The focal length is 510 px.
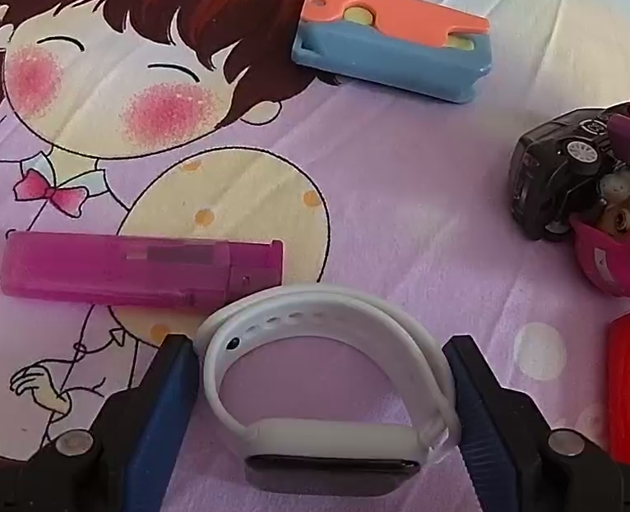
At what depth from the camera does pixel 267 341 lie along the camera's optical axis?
5.13 inches

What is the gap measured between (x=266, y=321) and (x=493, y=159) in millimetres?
95

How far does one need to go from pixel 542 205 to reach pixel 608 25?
0.149 meters

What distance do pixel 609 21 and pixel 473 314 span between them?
0.615 ft

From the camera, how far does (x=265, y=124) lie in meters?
0.155

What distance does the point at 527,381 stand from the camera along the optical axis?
134 mm

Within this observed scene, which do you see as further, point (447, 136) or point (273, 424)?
point (447, 136)

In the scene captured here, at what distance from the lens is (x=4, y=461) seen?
105mm

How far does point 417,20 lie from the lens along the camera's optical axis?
6.31 inches

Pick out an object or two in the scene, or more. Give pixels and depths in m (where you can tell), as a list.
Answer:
- magenta lighter (139, 267): 0.127 m
- white smart band (331, 392)

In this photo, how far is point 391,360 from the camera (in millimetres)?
123

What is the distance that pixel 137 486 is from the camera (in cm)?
7.6

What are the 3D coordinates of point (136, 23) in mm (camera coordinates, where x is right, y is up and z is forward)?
(-66, 85, 164)

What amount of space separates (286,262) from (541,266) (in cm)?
8.0

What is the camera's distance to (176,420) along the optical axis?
10.0 centimetres

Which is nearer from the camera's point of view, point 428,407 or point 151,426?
point 151,426

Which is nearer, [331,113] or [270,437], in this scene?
[270,437]

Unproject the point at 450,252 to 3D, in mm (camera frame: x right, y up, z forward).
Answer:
(40, 1, 146)
